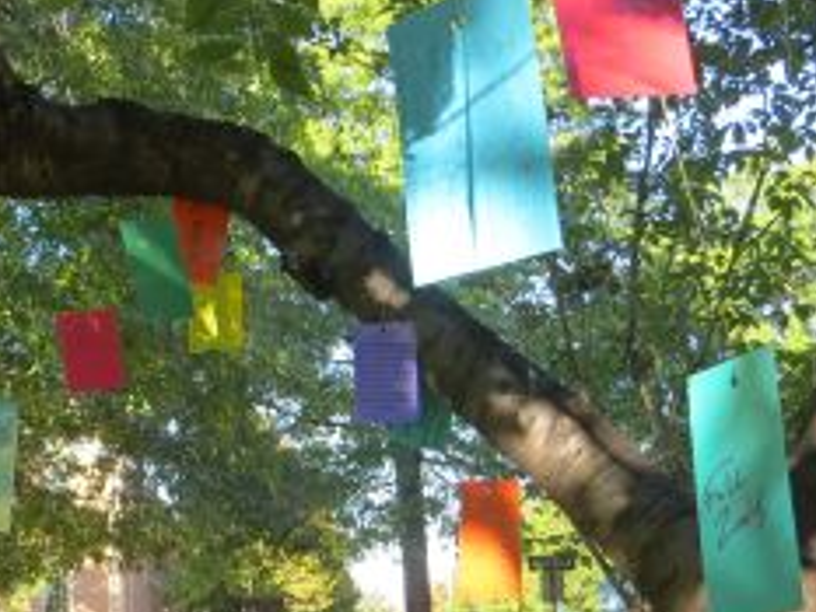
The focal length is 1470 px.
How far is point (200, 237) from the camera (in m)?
3.445
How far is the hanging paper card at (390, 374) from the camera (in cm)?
300.0
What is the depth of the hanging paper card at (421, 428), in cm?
339.1
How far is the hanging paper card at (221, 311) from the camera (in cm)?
385.0
